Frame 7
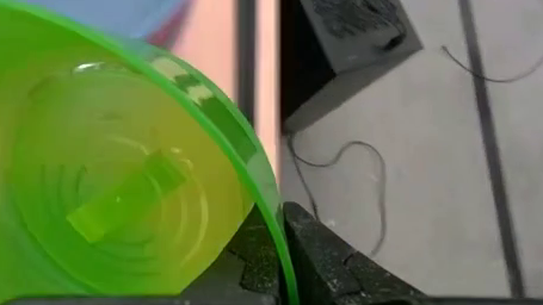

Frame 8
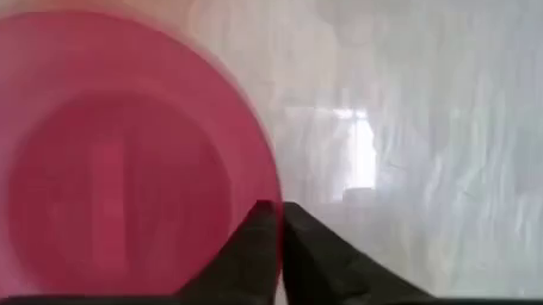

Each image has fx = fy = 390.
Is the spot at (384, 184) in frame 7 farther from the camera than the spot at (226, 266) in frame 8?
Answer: yes
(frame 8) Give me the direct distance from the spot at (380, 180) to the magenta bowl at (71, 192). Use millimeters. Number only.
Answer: 117
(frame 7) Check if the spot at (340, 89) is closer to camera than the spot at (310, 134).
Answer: yes
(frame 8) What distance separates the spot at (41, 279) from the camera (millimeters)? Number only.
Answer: 137
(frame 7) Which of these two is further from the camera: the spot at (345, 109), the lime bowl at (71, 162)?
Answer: spot at (345, 109)
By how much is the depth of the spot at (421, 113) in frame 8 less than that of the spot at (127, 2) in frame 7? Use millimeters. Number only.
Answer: 49
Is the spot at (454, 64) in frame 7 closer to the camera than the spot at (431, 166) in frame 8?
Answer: no
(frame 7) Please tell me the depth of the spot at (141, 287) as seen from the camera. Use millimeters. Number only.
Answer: 136
